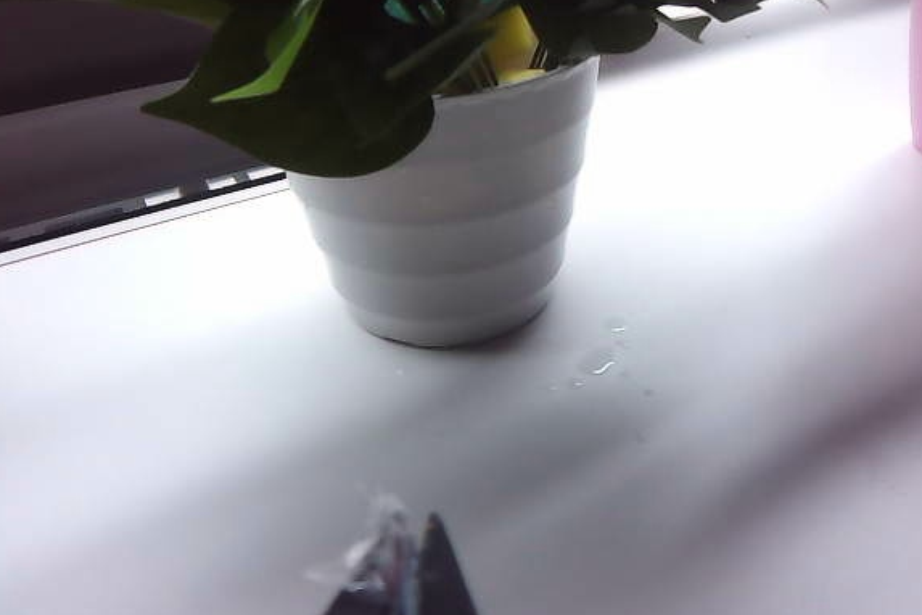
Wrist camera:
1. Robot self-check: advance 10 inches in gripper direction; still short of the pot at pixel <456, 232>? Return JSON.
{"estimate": false}
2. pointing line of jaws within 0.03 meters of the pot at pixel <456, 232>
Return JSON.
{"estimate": false}
